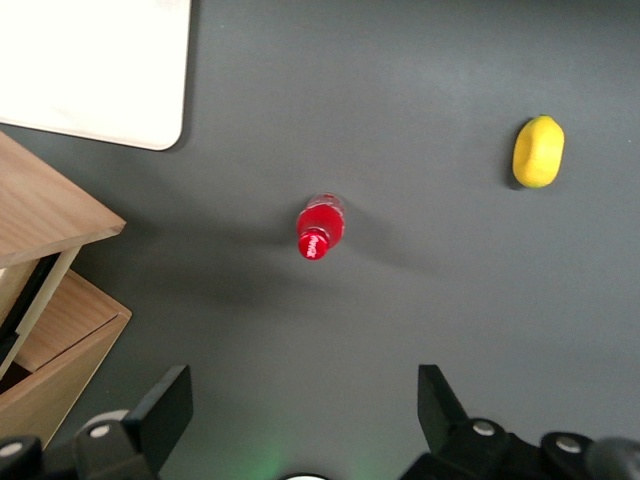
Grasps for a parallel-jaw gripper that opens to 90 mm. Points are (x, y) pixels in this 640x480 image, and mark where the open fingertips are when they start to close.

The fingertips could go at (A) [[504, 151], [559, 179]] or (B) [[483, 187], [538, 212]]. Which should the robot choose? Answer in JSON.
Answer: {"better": "A", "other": "misses"}

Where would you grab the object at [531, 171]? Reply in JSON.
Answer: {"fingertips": [[517, 186], [557, 118]]}

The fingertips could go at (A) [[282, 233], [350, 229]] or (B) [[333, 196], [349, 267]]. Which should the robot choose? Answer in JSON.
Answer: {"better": "A", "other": "slips"}

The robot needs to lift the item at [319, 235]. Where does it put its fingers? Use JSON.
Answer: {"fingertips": [[292, 221], [343, 241]]}

